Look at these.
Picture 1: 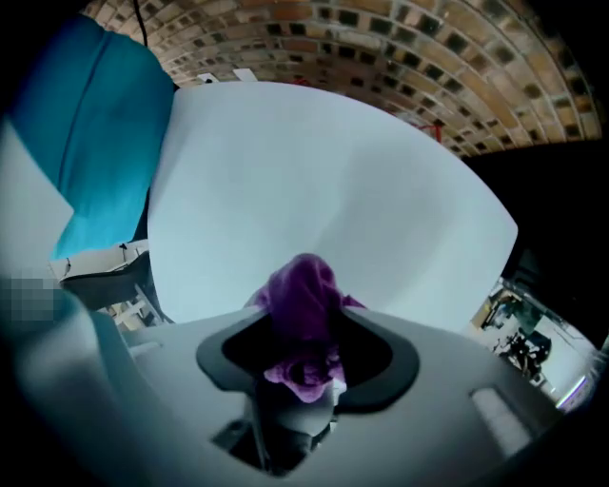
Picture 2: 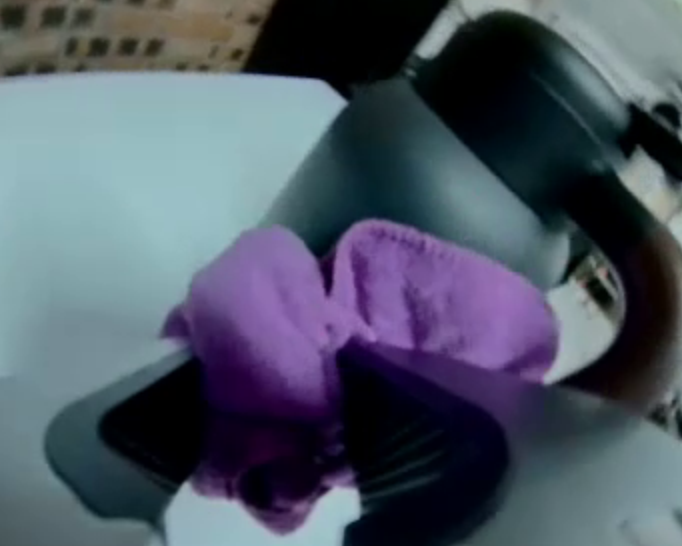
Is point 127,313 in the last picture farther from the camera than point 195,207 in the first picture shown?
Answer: No
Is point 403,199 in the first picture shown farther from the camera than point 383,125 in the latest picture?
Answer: Yes
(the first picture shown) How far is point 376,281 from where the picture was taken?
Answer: About 198 millimetres
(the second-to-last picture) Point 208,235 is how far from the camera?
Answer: About 212 millimetres
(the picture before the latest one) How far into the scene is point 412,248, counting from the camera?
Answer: About 177 millimetres
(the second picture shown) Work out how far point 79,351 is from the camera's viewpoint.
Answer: About 126 millimetres
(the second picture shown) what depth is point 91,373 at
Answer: About 127 millimetres
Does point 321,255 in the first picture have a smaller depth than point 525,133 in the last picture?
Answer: No
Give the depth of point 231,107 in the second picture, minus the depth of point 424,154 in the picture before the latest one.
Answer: 177 millimetres
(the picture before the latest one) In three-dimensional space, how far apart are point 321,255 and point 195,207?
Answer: About 217 millimetres
